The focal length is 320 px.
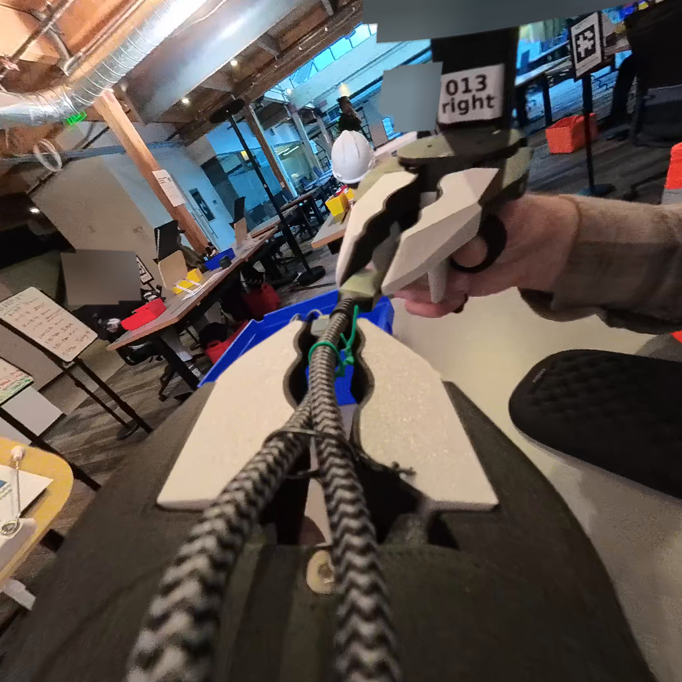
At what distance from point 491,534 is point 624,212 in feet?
0.887

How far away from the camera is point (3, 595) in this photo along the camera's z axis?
5.443ft

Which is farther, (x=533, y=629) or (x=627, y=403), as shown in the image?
(x=627, y=403)

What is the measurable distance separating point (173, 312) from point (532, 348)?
7.833 ft

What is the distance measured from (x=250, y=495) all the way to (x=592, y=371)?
1.228 ft

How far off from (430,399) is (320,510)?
314mm

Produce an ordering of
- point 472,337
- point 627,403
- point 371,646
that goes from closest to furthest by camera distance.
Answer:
point 371,646, point 627,403, point 472,337

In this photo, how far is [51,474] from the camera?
0.986 feet

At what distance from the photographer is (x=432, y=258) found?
0.146m

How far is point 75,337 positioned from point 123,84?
408.2 cm

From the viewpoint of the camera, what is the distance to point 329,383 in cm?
9.0

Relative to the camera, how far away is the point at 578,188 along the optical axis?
2.785 meters

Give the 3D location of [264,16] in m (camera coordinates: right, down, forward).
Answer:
(-0.775, -3.230, 3.264)

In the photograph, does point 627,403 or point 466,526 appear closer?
point 466,526

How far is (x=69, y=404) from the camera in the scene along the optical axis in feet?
14.309

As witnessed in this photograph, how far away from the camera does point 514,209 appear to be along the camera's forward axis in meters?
0.200

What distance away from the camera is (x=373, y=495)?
70 mm

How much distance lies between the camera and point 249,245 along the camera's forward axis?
3650 mm

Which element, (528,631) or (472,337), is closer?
(528,631)

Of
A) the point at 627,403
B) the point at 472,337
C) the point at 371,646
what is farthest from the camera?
the point at 472,337

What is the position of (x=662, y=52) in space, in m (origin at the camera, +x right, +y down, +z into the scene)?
(1.600, -1.434, 1.710)

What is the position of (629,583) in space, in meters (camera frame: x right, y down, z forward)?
(0.186, 0.157, 0.209)

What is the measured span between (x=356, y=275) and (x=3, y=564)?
0.354m
